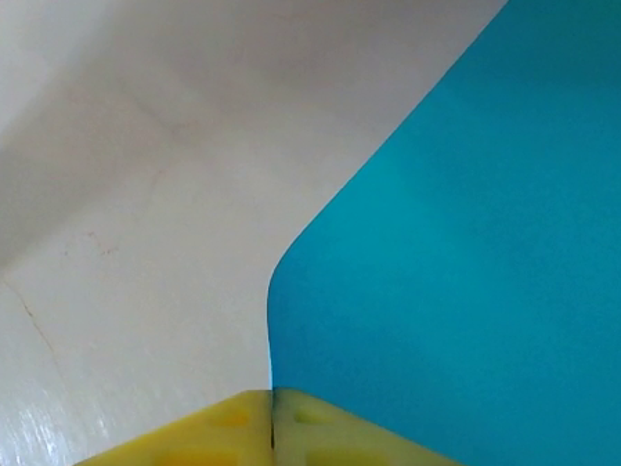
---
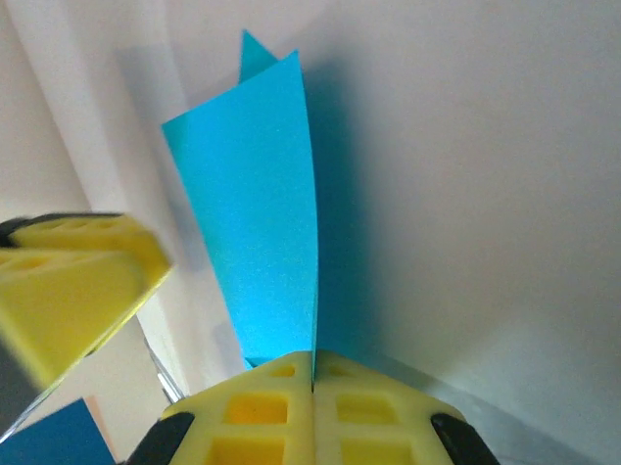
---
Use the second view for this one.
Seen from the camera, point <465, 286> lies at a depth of 65 millimeters.
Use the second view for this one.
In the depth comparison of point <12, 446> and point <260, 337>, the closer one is point <260, 337>.
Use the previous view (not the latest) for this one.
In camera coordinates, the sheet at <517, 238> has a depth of 128 millimeters.
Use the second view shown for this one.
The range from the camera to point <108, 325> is 115 millimeters.
